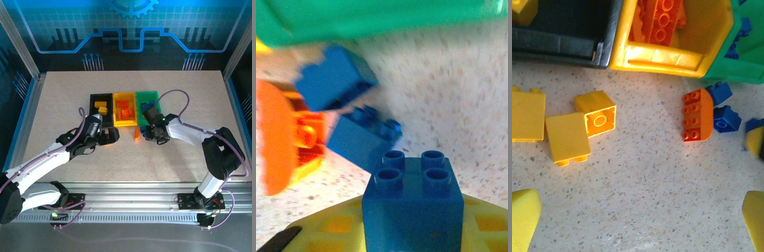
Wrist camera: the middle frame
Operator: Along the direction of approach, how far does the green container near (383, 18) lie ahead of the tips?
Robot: Around 1.2 inches forward.
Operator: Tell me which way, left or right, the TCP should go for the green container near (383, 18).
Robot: Left.
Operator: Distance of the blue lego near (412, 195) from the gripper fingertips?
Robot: 1.2 inches from the fingertips.
